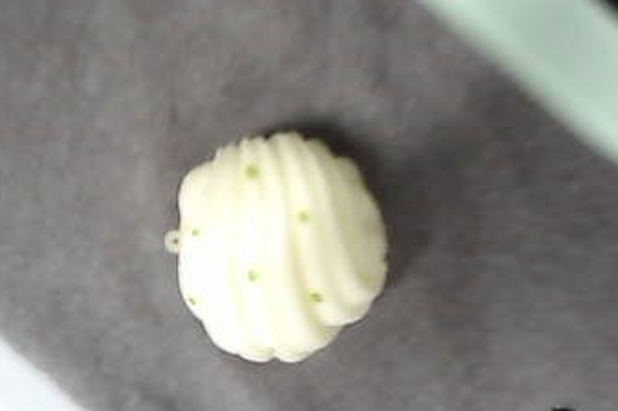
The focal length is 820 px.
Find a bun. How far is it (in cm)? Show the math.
Location: (283, 246)
Opposite edges: (216, 153), (336, 333)
Apparent span = sqrt((336 - 216)^2 + (333 - 153)^2) = 216 px
Actual span: about 5.6 cm
Depth = focal length * actual span / apparent span = 820 * 5.6 / 216 = 21.3 cm
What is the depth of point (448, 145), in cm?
21.6
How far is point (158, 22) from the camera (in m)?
0.221
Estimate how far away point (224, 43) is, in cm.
22.0
